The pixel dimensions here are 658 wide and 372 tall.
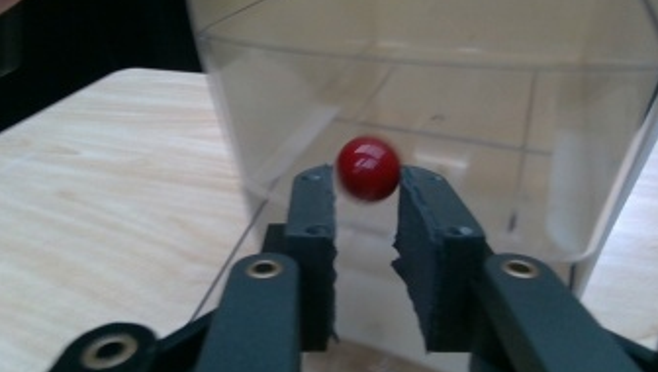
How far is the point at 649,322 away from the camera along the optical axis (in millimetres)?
219

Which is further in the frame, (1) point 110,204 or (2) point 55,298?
(1) point 110,204

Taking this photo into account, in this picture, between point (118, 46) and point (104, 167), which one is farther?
point (118, 46)

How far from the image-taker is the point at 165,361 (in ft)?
0.201

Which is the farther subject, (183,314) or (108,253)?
(108,253)

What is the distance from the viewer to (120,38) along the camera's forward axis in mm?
1317

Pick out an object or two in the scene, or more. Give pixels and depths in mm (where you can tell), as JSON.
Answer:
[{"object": "small red ball knob", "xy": [369, 169], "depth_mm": 107}, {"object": "clear box", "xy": [427, 89]}]

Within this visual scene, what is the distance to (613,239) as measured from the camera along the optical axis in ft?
0.870

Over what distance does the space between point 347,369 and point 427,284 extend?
153 mm

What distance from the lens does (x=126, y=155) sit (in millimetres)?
400

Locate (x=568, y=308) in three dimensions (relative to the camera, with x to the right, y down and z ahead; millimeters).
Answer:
(35, 18, 61)

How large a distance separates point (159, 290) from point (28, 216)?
0.517ft

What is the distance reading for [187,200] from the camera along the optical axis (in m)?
0.336

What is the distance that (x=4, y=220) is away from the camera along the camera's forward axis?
33.6 centimetres

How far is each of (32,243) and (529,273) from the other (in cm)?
34.6

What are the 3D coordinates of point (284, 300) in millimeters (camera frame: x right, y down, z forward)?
(-6, 17, 63)

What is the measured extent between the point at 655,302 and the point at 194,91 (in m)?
0.469

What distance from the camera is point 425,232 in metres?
0.080
